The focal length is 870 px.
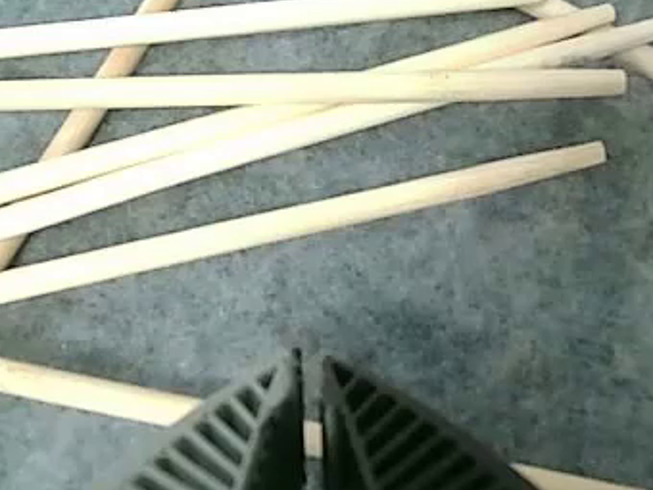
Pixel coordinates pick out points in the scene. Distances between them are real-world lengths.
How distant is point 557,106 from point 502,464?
8.3cm

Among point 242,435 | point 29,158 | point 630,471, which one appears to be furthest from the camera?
point 29,158

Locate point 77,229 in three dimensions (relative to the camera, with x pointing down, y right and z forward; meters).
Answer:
(-0.003, -0.045, 0.164)

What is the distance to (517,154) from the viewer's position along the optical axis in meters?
0.16

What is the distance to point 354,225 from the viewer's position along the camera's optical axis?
0.16 m

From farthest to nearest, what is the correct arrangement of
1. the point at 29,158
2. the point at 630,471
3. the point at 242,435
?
the point at 29,158, the point at 630,471, the point at 242,435

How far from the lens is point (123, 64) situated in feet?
0.56

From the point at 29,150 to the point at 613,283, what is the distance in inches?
4.35

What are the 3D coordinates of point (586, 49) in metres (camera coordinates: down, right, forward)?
(-0.036, 0.048, 0.156)

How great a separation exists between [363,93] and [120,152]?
0.04 meters

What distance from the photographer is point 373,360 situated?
15.3cm

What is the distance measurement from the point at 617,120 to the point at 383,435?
0.270 ft

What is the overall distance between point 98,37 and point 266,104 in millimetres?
36

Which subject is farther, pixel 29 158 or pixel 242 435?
pixel 29 158

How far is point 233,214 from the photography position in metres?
0.16

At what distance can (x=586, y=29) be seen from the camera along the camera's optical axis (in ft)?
0.52

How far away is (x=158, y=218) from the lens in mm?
163

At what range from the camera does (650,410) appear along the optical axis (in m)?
0.14

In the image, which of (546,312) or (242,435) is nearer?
(242,435)

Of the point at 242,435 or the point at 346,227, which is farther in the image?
the point at 346,227

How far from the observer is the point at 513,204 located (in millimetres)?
155

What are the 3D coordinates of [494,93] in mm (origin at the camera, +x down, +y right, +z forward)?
(-27, 30, 155)

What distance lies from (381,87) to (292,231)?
0.099ft
